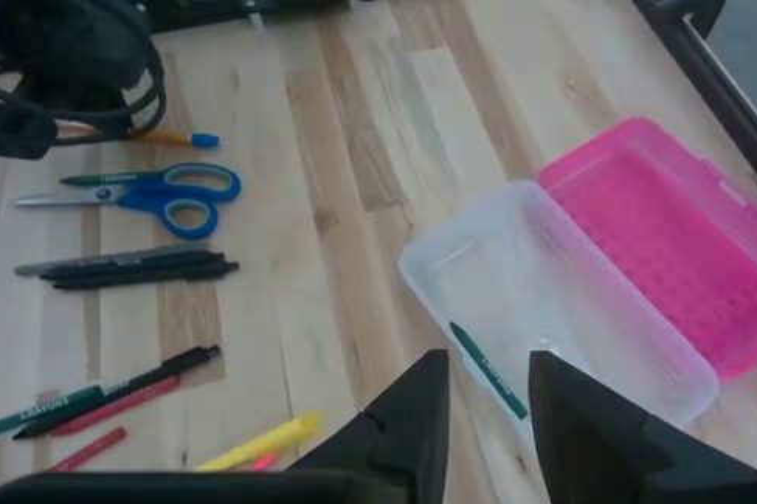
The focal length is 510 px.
Prompt: Sweeping a ruler's edge bottom-to-top across the picture, which object does it meet first, the green pen at pixel [466, 341] or the yellow marker at pixel [301, 427]?
Response: the yellow marker

Prompt: Which way, right or left, should a helper shove the yellow marker at pixel [301, 427], as seen by the camera, so the gap between it and the gripper grows?
Response: left

Prompt: Suppose a straight sweep across the picture passes the green pen at pixel [466, 341] and then the yellow marker at pixel [301, 427]. Does it end on the right or left side?
Response: left

